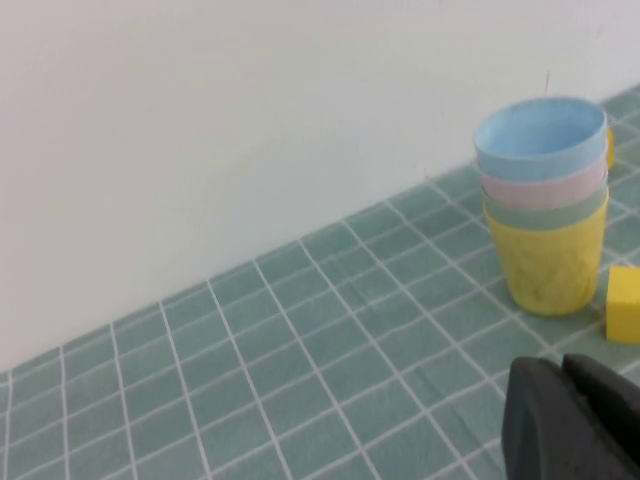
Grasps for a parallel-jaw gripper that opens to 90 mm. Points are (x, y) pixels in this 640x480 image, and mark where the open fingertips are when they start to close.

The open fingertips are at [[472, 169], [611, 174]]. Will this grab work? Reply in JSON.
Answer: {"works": true}

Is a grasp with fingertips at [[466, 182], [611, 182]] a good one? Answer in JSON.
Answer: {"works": true}

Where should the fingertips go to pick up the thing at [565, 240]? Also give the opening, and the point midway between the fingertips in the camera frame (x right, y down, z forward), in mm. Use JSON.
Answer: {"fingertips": [[471, 173], [614, 157]], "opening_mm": 90, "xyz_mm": [147, -55, 413]}

